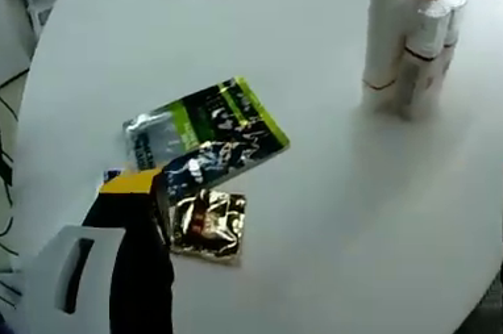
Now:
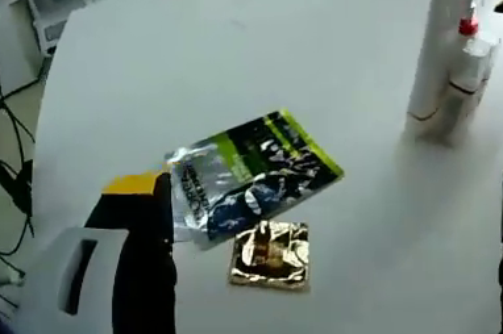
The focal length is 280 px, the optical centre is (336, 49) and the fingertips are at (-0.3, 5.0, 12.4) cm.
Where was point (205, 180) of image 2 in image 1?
[156, 147]
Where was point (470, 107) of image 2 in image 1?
[430, 75]
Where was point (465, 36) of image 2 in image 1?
out of view
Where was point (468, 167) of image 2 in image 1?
[430, 142]
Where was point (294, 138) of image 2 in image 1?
[245, 106]
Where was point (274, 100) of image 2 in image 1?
[234, 68]
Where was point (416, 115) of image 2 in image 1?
[371, 83]
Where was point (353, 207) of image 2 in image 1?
[296, 179]
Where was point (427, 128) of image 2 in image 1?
[386, 98]
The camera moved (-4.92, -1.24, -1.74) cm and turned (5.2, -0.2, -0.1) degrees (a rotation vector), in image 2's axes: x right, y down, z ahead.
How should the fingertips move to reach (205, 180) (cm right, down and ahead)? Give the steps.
Match in image 1: (156, 147)
Lens distortion: too large to triangulate
Estimated depth ≈ 23.1 cm
Right of the camera ≈ -12.9 cm
Down from the camera ≈ 12.9 cm
Offset = (right, down, depth) - fingertips = (-12.9, 12.9, 23.1) - (-0.3, 5.0, 12.4) = (-12.6, 7.9, 10.7) cm
Between the fingers? no
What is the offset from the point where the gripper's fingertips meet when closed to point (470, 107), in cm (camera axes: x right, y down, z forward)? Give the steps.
Match in image 1: (430, 75)
Lens distortion: too large to triangulate
Estimated depth ≈ 25.5 cm
Right of the camera ≈ 13.5 cm
Down from the camera ≈ 5.9 cm
Offset = (right, down, depth) - fingertips = (13.5, 5.9, 25.5) - (-0.3, 5.0, 12.4) = (13.8, 0.9, 13.1) cm
Between the fingers? no
